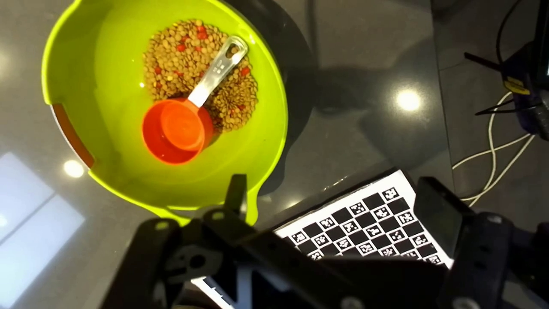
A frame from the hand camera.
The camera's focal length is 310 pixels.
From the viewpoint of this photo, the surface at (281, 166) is 36 cm away.
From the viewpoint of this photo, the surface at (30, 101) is 34 cm away.
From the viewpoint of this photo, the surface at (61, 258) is 45 cm away.
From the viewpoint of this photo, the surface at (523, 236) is 11 cm away.
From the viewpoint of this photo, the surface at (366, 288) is 8 cm away.
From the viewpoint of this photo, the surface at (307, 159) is 35 cm away.
